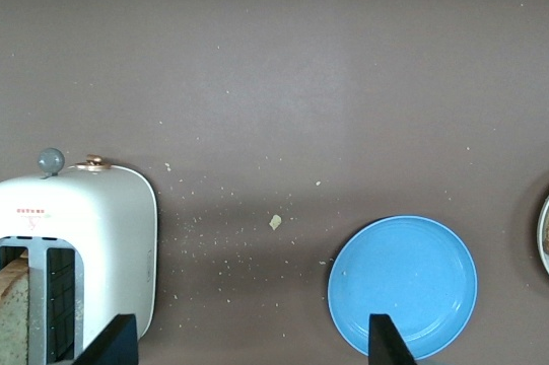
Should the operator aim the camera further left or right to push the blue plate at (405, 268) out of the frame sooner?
left
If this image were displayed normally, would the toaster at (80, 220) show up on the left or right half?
left
